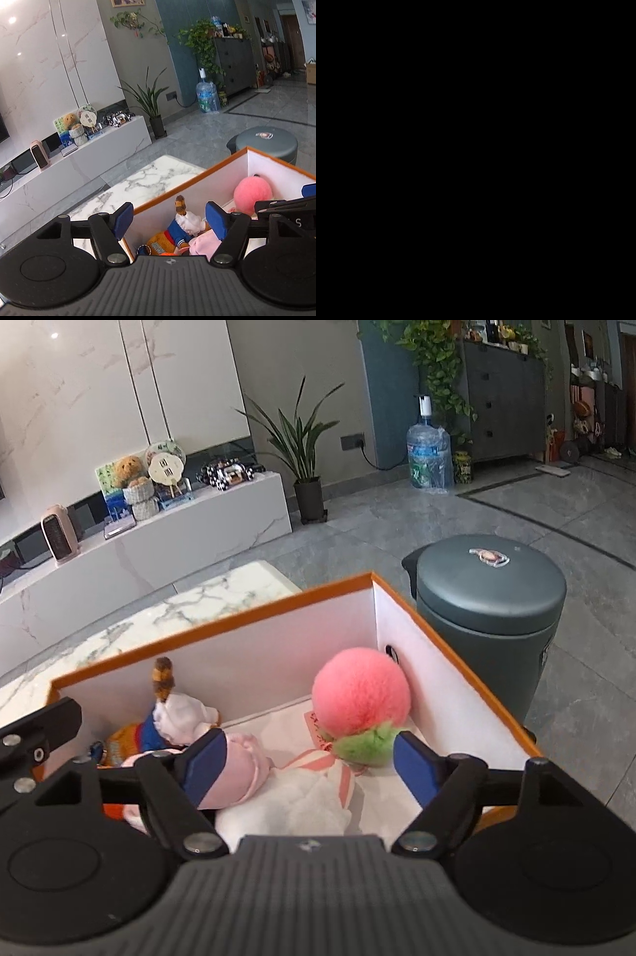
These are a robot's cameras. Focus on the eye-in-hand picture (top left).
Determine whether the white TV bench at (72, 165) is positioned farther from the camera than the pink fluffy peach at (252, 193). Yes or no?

yes

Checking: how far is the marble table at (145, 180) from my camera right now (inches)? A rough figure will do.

22 in

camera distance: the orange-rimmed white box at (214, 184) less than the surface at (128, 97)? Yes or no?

yes

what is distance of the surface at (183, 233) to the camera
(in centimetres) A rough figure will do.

27 cm

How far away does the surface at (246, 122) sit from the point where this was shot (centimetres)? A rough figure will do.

174 cm

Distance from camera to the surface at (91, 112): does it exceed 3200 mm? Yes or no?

no

